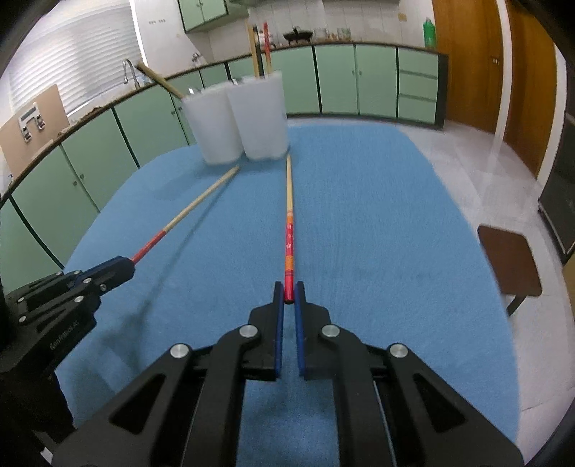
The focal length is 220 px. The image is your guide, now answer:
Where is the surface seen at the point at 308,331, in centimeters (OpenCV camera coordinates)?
(0.8, 3.9, 8.3)

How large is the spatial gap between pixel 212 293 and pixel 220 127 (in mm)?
236

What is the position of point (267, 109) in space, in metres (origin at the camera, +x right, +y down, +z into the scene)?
(-0.028, -0.163, 0.253)

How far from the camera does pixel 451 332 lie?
112 millimetres

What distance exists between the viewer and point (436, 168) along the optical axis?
3.599ft

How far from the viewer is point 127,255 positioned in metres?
0.22

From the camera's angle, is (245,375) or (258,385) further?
(258,385)

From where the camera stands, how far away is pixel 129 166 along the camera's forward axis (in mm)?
1138

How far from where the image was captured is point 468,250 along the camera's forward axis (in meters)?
0.15

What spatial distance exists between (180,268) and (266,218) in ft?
0.33

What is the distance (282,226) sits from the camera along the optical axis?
210 millimetres

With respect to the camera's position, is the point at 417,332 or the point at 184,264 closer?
the point at 417,332

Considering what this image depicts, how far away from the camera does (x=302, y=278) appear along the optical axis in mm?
168

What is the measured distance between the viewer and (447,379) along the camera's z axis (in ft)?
0.30

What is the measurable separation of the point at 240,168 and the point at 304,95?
192.2 centimetres

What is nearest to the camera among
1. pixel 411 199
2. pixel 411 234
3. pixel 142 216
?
pixel 411 234

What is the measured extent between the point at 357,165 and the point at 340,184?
0.174 feet

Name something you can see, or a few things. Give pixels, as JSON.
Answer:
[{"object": "patterned chopstick", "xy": [288, 215]}, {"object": "brown stool", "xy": [508, 262]}]
